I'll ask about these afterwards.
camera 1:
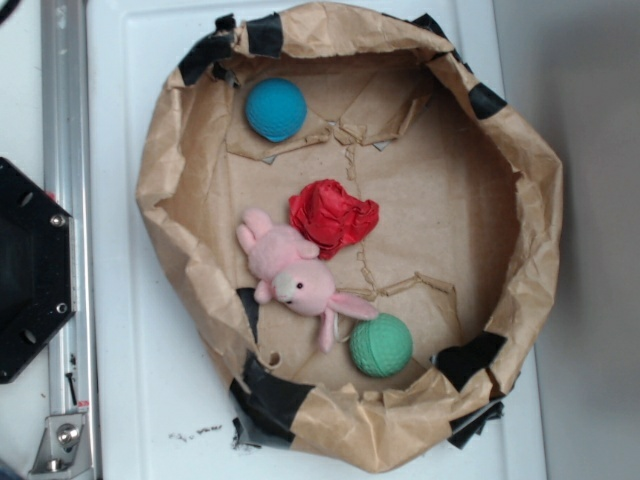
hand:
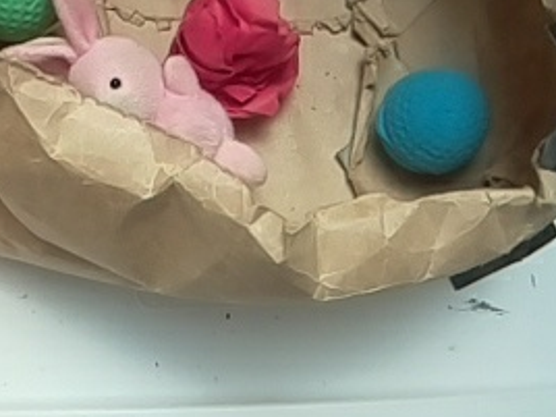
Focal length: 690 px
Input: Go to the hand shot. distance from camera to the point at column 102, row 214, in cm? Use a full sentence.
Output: In camera coordinates, the point at column 102, row 214 has a depth of 18.0 centimetres.
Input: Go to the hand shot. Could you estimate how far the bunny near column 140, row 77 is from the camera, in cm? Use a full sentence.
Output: The estimated depth of the bunny near column 140, row 77 from the camera is 25.4 centimetres.
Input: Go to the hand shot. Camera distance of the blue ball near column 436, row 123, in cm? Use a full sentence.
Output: The blue ball near column 436, row 123 sits 28.3 centimetres from the camera.
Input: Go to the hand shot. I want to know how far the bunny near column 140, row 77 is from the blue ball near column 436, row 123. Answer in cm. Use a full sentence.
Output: The straight-line distance between the bunny near column 140, row 77 and the blue ball near column 436, row 123 is 11.4 centimetres.
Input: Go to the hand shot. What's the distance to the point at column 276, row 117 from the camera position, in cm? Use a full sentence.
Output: The distance between the lens and the point at column 276, row 117 is 30.7 centimetres.
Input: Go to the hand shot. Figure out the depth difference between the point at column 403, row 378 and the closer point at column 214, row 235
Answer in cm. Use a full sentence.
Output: The range offset of the point at column 403, row 378 beyond the point at column 214, row 235 is 11.2 centimetres.
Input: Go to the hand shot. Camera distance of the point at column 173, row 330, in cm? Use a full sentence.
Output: The distance from the camera to the point at column 173, row 330 is 28.0 centimetres.
